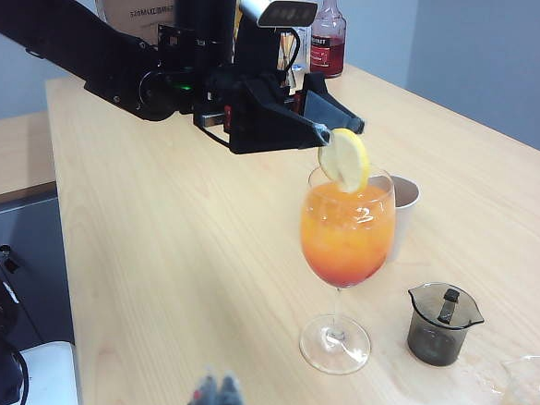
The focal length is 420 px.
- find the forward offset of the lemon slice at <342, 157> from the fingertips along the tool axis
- ~10in
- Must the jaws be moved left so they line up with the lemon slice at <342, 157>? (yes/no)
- No
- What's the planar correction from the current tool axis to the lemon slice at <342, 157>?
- Right by 3in, then down by 2in
